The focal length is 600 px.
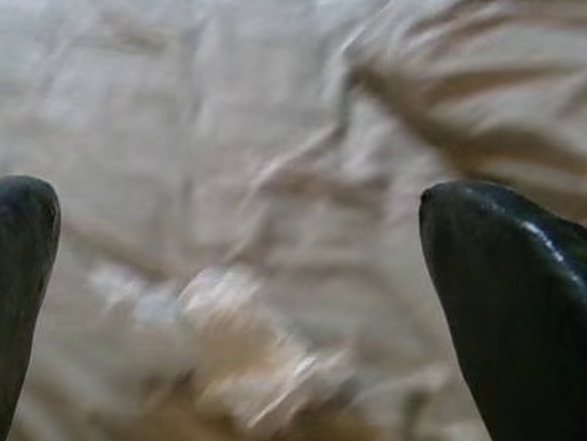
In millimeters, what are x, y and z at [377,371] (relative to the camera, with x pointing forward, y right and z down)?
(329, 45, 82)

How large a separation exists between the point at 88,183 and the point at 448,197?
361 millimetres

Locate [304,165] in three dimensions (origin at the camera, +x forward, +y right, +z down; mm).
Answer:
(473, 7, -44)

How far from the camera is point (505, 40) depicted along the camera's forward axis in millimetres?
493

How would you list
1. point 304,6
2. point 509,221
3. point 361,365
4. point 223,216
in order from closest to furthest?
point 509,221 < point 361,365 < point 223,216 < point 304,6

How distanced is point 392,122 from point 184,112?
189 millimetres

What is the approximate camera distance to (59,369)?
29.7 centimetres

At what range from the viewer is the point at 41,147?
43.9cm

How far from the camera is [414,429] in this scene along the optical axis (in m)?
0.309

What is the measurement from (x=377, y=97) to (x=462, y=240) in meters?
0.490

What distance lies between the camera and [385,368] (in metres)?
0.332

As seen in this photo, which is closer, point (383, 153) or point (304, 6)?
point (383, 153)

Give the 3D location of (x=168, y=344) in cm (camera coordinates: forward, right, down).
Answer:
(31.7, -6.9, 6.8)

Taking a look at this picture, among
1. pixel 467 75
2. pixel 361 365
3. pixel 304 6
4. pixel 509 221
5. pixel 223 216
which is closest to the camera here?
pixel 509 221

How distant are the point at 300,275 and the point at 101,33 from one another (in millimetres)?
375

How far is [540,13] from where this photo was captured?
51.3 cm

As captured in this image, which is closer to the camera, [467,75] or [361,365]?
[361,365]

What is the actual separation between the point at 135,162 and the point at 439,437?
0.283 m

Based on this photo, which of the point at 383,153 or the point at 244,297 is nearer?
the point at 244,297

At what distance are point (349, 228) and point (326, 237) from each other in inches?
0.84

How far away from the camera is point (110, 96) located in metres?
0.509

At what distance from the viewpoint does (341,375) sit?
321mm

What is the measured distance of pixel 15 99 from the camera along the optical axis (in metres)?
0.485
